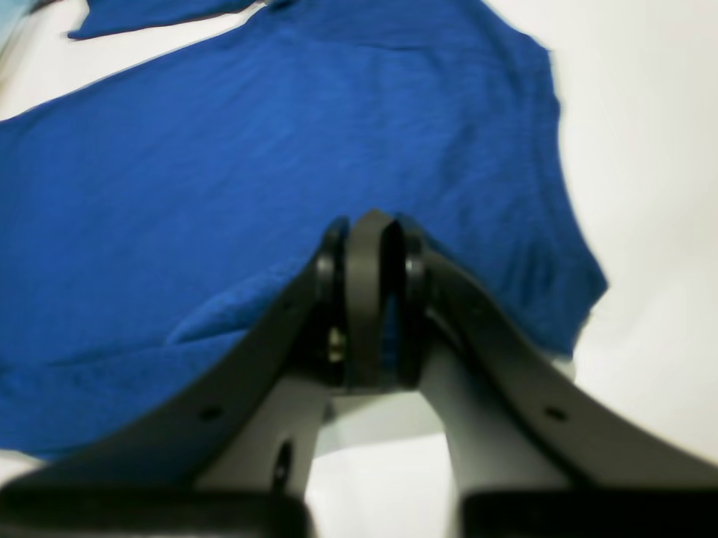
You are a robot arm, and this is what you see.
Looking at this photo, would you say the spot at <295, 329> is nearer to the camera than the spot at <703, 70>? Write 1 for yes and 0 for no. 1
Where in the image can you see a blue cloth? <226, 150>
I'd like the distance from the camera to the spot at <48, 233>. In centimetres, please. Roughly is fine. I'd estimate 41 centimetres.
